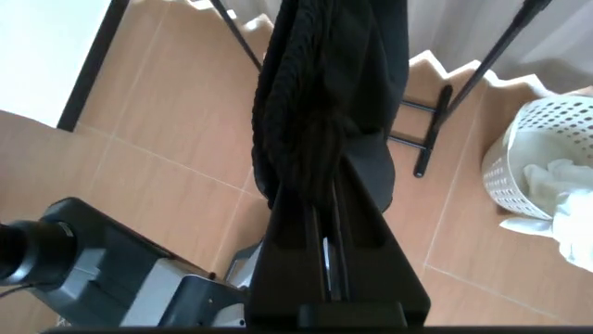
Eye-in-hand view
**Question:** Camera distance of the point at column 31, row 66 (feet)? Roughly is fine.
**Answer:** 5

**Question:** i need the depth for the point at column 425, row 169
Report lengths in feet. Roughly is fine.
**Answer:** 4

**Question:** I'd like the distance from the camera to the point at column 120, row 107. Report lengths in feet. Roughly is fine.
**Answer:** 5

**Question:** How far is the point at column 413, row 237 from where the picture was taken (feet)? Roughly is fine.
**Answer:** 4

